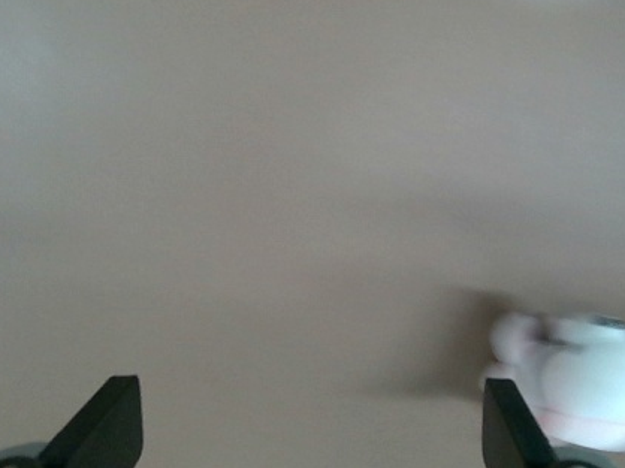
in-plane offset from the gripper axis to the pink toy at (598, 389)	Right by 21.4 centimeters, down by 12.4 centimeters
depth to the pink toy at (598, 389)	47.0 centimeters
